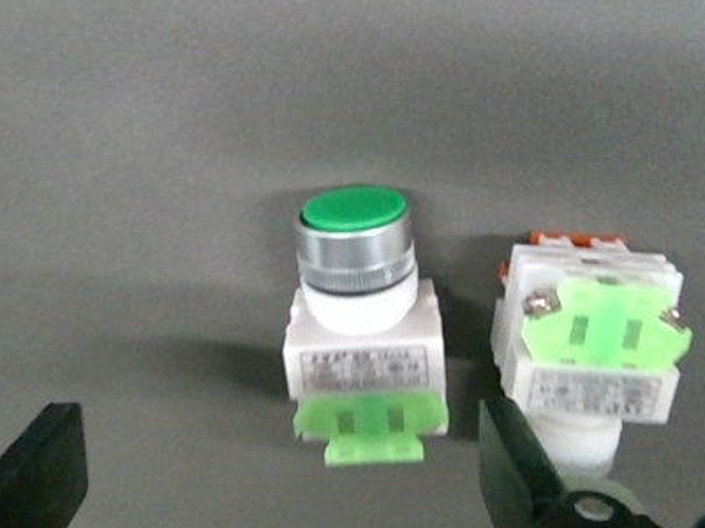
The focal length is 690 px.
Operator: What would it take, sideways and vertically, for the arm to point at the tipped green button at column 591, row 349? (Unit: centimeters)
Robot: right by 7.0 cm, then up by 2.6 cm
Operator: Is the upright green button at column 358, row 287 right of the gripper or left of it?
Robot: right
